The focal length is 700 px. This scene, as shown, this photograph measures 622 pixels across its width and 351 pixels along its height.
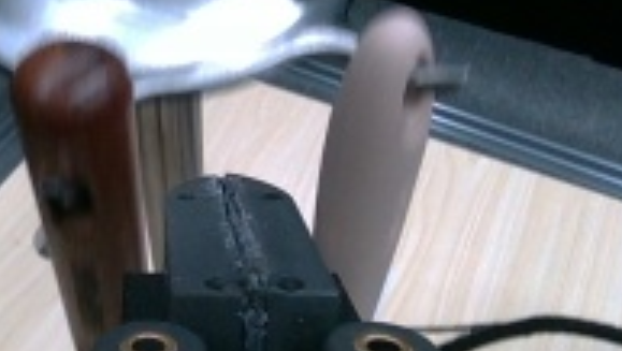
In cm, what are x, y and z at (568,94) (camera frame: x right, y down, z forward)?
(55.5, -17.7, 170.7)

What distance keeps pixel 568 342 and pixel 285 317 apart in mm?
510

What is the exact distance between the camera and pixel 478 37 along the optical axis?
5.960 ft

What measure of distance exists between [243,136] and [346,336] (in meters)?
0.58

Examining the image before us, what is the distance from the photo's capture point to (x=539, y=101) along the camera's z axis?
5.532 feet

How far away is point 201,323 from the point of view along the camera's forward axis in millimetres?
80

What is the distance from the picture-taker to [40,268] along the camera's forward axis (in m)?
0.54

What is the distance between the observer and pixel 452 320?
547 millimetres

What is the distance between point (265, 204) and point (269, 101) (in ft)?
1.91

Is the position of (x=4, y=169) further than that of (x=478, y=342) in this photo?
Yes

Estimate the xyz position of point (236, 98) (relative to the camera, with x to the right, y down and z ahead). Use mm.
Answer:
(-74, -76, 688)

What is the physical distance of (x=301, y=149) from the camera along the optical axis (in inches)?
25.64

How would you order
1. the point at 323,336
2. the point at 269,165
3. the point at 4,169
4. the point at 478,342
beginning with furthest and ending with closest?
the point at 4,169 > the point at 269,165 > the point at 478,342 > the point at 323,336

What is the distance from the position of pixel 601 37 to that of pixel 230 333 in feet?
5.33

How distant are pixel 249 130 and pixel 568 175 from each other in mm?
1047

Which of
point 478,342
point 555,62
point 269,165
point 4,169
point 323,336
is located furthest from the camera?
point 555,62

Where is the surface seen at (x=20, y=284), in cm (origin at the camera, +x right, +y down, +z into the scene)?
(-23.0, 8.8, 52.6)

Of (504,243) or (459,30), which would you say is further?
(459,30)

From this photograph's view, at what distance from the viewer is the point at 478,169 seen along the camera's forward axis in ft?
2.13

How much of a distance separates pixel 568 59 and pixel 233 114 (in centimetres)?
130.7

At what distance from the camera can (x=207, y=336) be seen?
0.263 ft

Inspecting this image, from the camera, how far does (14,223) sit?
564mm

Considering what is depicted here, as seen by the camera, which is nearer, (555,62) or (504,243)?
(504,243)
